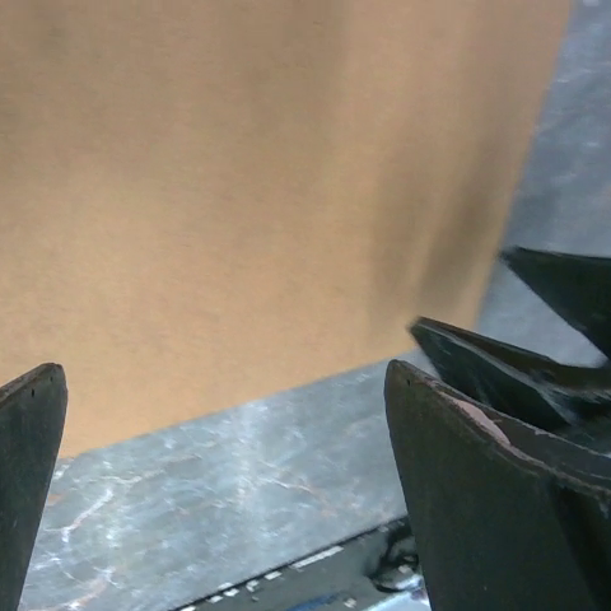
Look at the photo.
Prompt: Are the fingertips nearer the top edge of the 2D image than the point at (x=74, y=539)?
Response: Yes

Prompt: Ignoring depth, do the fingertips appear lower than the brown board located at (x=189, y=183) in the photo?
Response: Yes

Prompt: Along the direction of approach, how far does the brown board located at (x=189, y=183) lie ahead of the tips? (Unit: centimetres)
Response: 9.5 centimetres

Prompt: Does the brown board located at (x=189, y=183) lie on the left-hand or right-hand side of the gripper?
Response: Left

